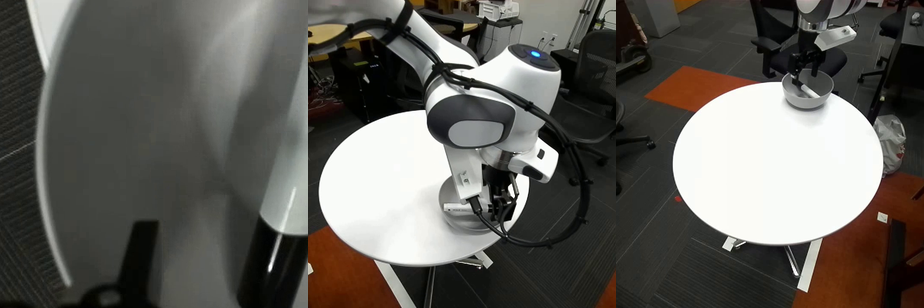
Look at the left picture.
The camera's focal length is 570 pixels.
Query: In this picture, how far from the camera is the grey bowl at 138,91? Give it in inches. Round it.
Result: ~7 inches
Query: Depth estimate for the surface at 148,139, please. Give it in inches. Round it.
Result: ~7 inches
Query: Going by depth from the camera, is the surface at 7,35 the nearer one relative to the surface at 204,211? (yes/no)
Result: no
